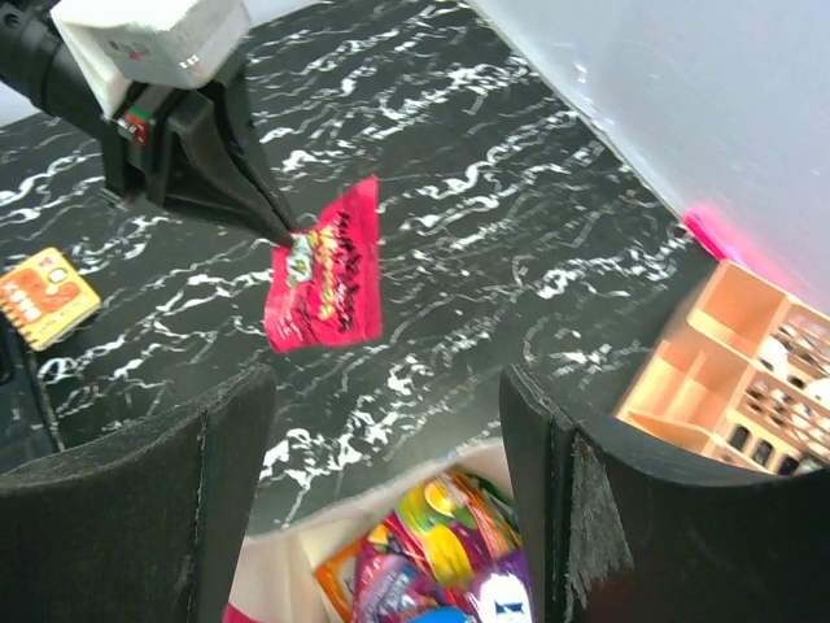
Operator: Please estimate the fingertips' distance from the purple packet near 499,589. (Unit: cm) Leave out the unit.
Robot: 24.8
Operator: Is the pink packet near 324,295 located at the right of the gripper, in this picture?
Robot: No.
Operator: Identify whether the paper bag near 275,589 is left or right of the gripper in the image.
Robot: left
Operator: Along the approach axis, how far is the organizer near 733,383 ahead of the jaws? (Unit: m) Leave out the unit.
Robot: 0.147
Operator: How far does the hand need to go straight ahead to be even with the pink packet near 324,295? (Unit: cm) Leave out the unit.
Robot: 11.5
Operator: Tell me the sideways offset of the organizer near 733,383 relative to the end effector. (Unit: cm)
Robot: right: 28.5
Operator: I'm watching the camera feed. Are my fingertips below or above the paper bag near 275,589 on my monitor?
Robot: Above.
